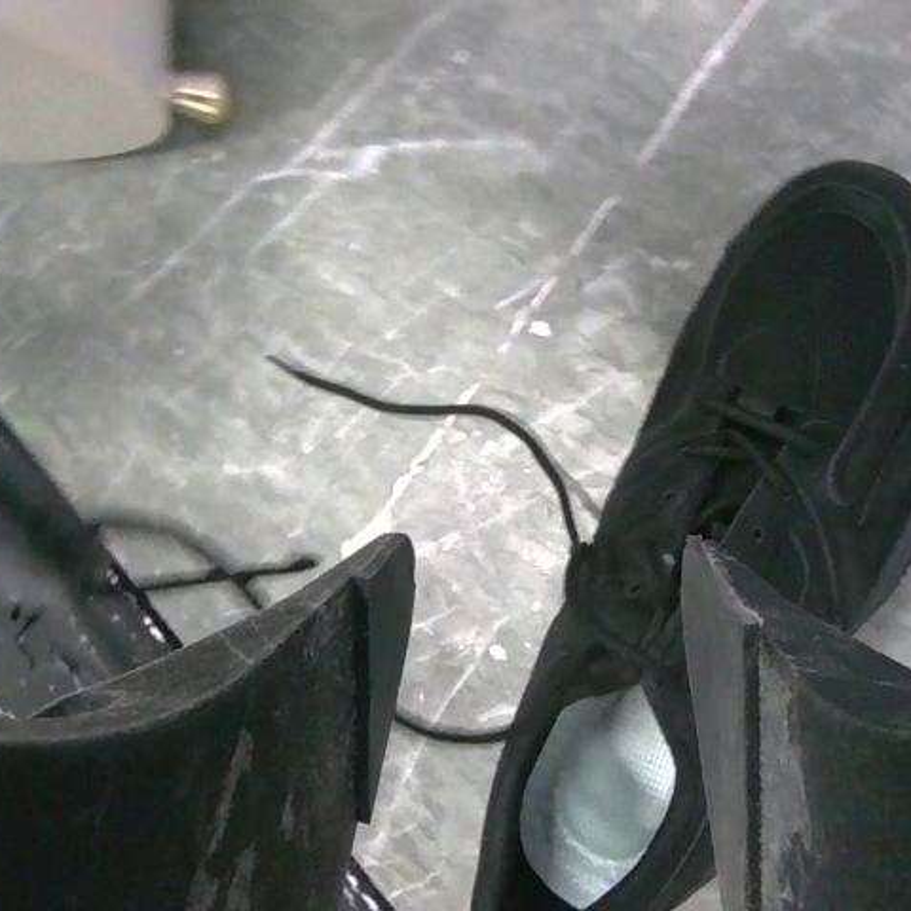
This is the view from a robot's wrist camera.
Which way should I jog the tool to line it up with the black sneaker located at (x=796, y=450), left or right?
right

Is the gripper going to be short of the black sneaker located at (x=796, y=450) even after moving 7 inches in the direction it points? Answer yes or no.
No

